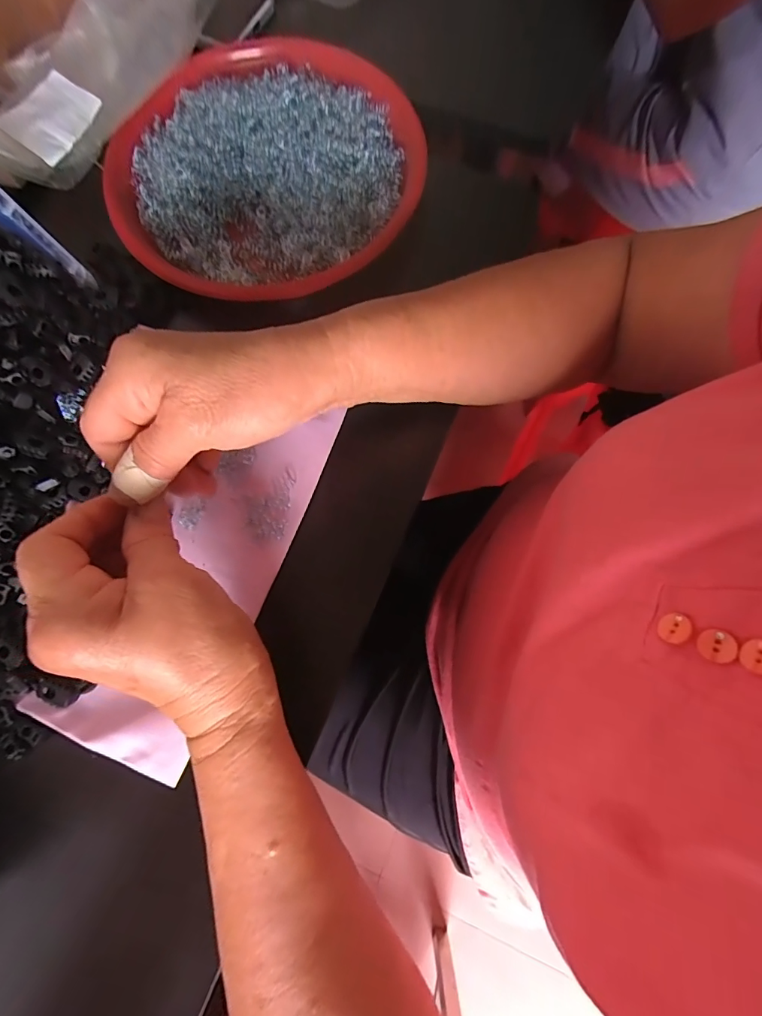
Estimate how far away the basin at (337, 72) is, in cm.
32.8
